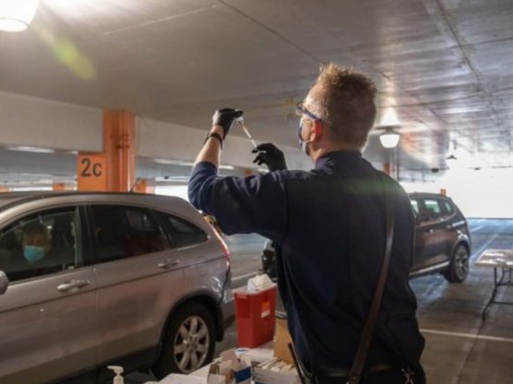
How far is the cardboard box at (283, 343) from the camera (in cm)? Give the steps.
Opposite edges: (281, 318), (285, 362)
True size ~ 23.6 cm
Size in the image = sqrt((285 - 281)**2 + (362 - 318)**2) = 44 px
Focal length ~ 530 px
Distance = focal length * true size / size in the image = 530 * 23.6 / 44 = 284.3 cm
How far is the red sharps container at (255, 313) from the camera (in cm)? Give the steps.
Opposite edges: (255, 291), (255, 347)
True size ~ 34.2 cm
Size in the image = 347 - 291 = 56 px
Distance = focal length * true size / size in the image = 530 * 34.2 / 56 = 323.7 cm
